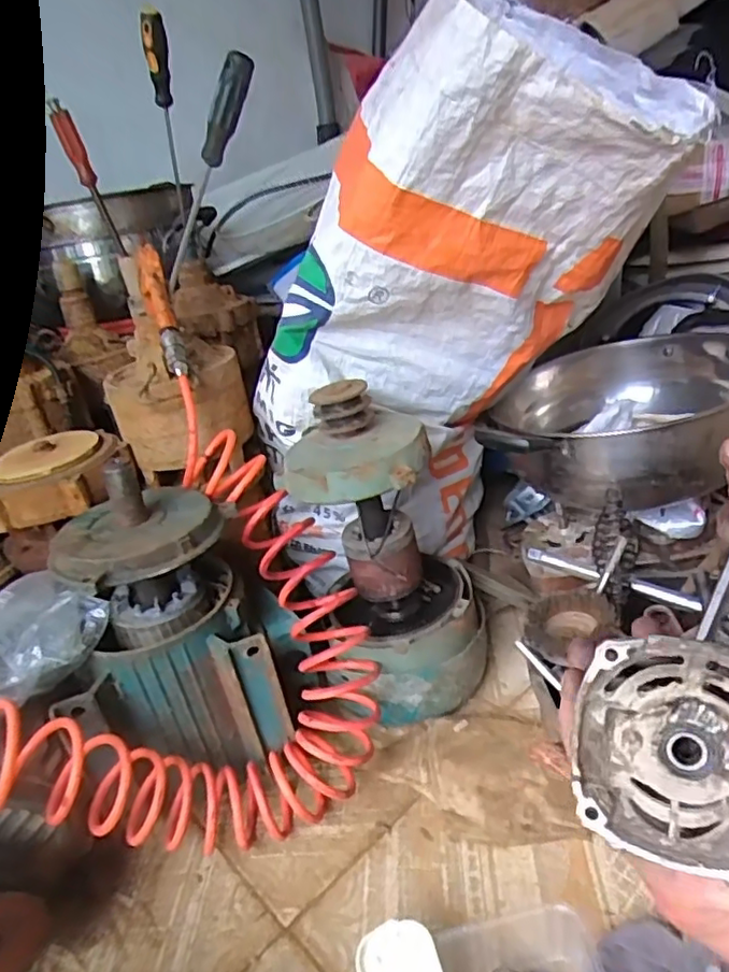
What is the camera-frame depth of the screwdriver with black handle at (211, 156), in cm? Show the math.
Edges: (241, 52), (171, 293)
Physical size across the view ≈ 27.6 cm
Size in pixels = √((241 − 171)² + (293 − 52)²) = 251 px
Focal length ≈ 650 px
Distance from the camera = focal length × physical size / size in pixels = 650 × 27.6 / 251 = 71.5 cm
